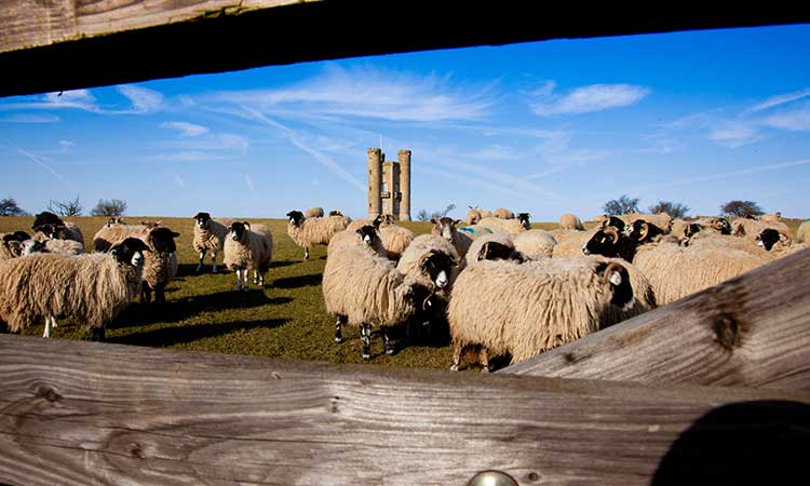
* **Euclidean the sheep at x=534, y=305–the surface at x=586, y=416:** 1.8 m
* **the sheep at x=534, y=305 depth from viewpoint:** 3.0 m
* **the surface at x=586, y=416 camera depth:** 1.2 m
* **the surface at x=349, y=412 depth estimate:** 1.2 m
